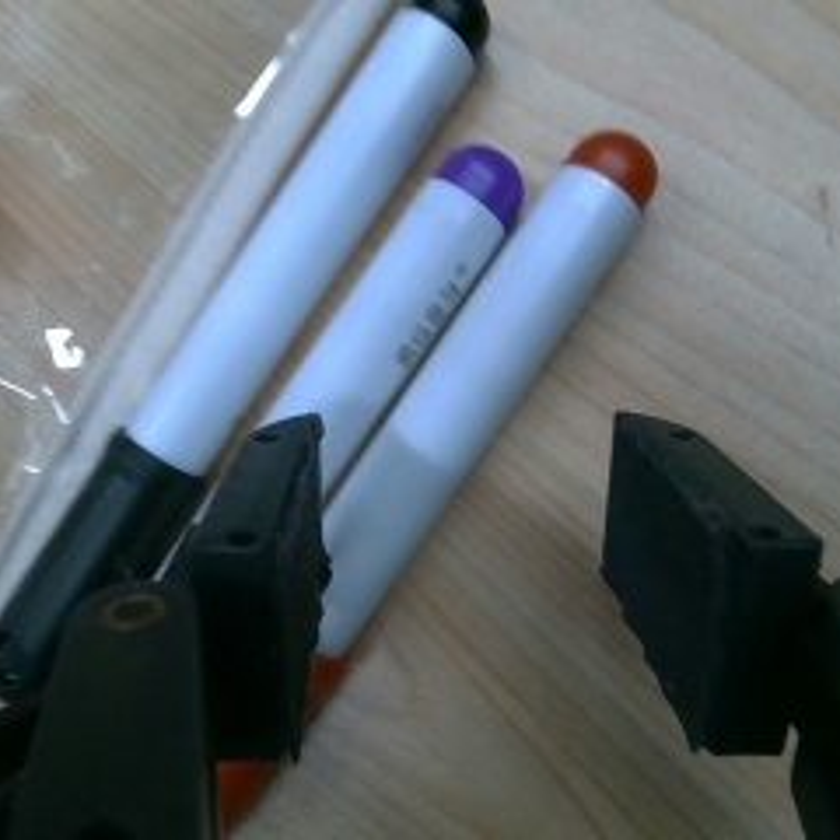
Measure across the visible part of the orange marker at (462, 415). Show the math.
Real size ≈ 1.5 cm
Opposite edges: (412, 382), (493, 436)
Apparent size = √((493 - 412)² + (436 - 382)²) = 97 px
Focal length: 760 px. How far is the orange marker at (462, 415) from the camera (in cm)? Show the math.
Distance from the camera = focal length × real size / apparent size = 760 × 1.5 / 97 = 11.8 cm
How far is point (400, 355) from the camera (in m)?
0.115
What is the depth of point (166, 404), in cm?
11.8
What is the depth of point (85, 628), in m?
0.064
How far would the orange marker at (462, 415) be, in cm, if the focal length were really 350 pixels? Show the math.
Distance from the camera = focal length × real size / apparent size = 350 × 1.5 / 97 = 5.4 cm
